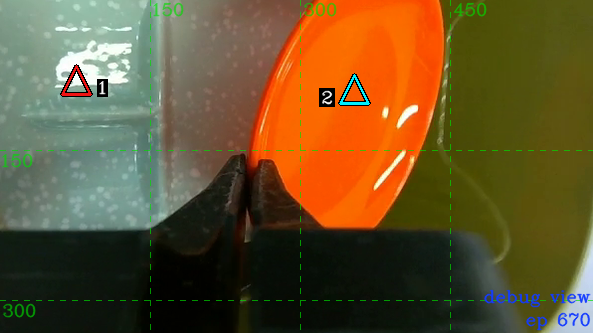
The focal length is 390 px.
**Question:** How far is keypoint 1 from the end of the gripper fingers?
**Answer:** roughly 8.3 cm

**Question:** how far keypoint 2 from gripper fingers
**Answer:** roughly 7.5 cm

